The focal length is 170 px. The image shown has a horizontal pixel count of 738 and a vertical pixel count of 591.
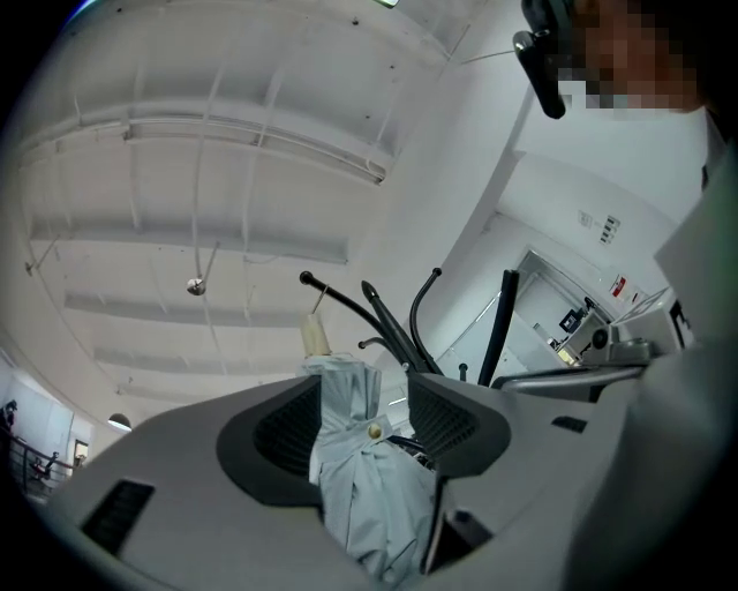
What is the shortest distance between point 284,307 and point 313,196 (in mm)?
1836

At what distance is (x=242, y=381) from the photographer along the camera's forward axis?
3270 millimetres

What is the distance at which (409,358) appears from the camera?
20.8 cm

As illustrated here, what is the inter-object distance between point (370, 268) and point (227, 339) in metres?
2.836

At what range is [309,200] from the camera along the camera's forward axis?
1.805m

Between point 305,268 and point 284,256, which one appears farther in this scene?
point 305,268

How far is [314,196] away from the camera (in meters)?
1.793

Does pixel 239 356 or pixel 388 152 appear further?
pixel 239 356

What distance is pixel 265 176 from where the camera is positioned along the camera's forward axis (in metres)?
1.438

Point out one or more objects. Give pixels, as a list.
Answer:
- umbrella (347, 463)

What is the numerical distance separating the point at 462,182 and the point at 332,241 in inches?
68.23

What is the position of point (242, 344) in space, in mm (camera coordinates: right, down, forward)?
(-2324, 982, 2778)

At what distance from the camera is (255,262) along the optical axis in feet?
6.259

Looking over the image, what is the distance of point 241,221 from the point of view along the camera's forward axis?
5.471 feet

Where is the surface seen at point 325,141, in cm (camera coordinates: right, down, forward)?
(-40.2, -145.6, 135.2)

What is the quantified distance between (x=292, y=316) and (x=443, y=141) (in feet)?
10.438

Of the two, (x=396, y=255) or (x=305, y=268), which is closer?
(x=396, y=255)

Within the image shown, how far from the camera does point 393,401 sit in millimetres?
3526
